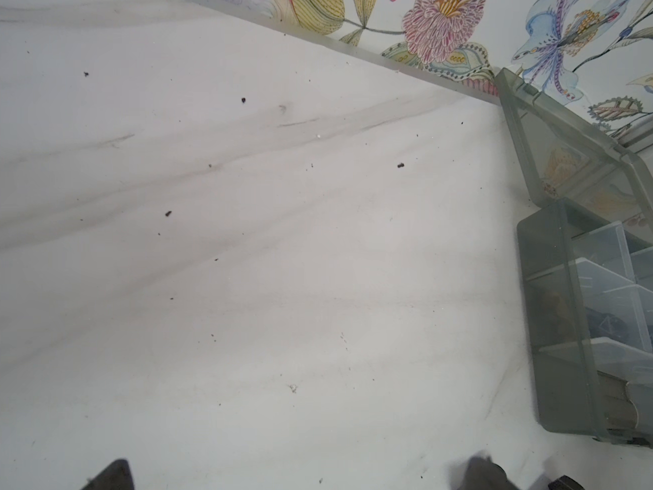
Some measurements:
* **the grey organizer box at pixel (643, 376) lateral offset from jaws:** 322 millimetres to the right
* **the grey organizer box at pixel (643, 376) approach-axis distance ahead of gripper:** 184 millimetres
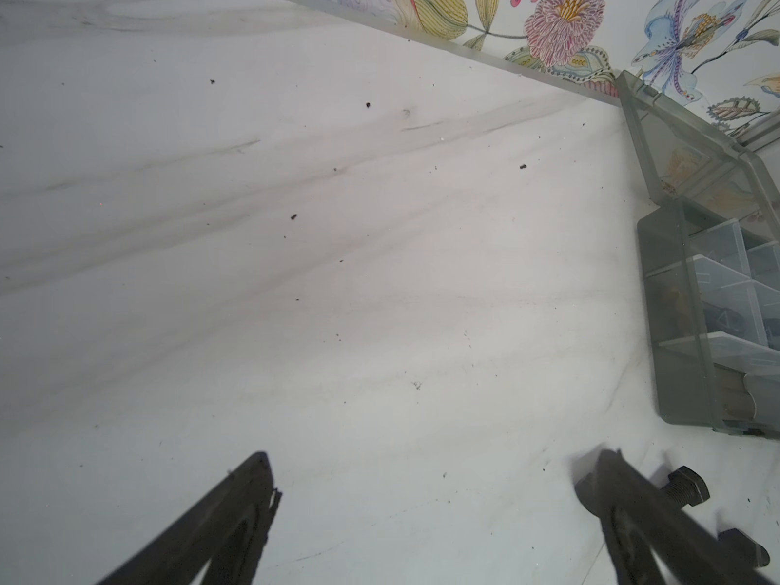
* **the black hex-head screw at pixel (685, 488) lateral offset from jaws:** 189 millimetres to the right
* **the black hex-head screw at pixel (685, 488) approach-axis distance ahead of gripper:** 93 millimetres
